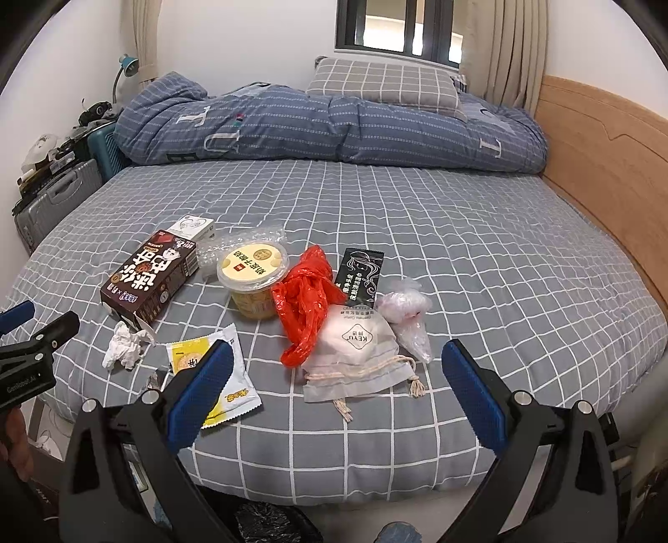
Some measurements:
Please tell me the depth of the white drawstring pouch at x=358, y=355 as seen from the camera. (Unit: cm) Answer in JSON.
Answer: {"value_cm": 23.8}
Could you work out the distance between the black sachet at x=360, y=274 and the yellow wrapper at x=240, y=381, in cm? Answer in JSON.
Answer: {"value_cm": 21.9}
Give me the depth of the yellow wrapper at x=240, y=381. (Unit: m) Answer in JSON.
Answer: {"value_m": 0.221}
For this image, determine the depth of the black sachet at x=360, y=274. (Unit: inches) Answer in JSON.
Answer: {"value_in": 14.5}
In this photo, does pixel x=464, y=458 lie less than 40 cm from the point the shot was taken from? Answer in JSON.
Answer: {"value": true}
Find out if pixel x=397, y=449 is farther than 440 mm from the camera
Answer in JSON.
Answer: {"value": false}
